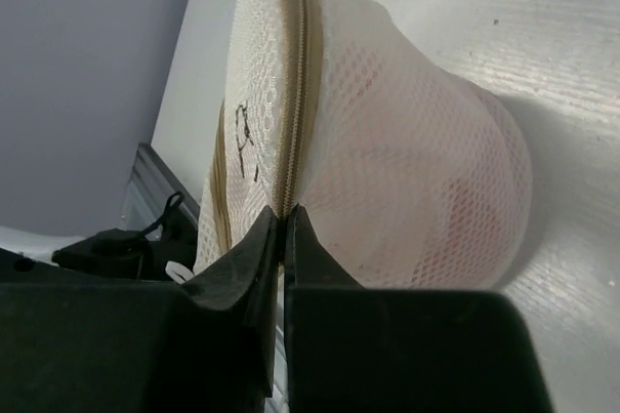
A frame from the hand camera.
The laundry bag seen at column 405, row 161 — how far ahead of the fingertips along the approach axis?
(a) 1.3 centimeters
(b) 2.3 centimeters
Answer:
b
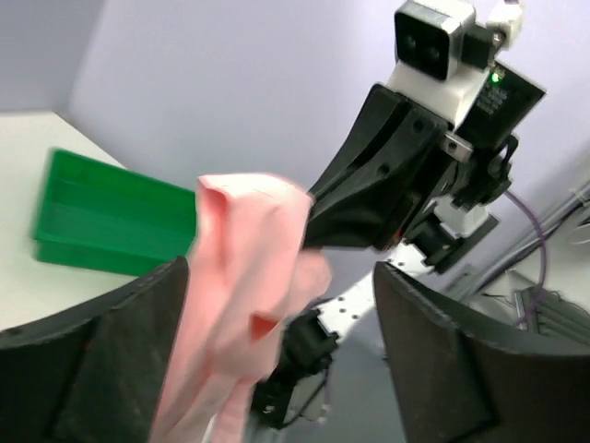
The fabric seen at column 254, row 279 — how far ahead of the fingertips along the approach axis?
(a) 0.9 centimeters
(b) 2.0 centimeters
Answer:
a
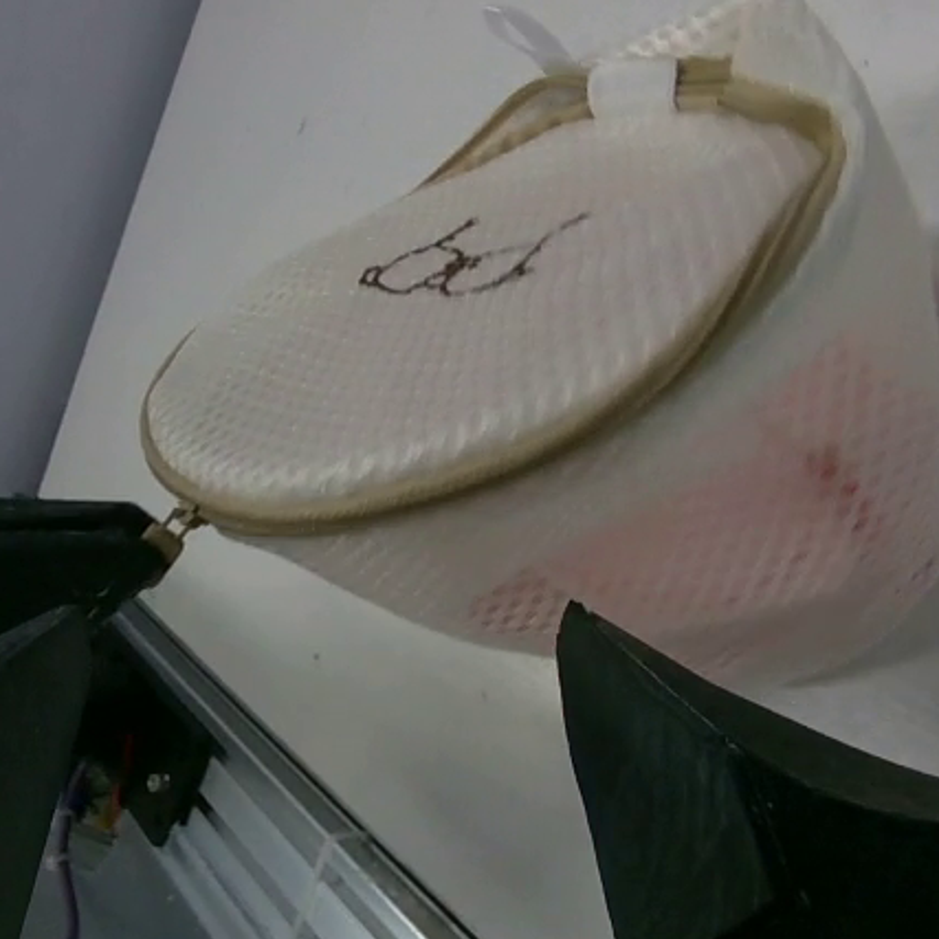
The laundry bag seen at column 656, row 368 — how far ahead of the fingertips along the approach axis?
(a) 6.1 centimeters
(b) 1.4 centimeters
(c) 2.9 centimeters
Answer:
c
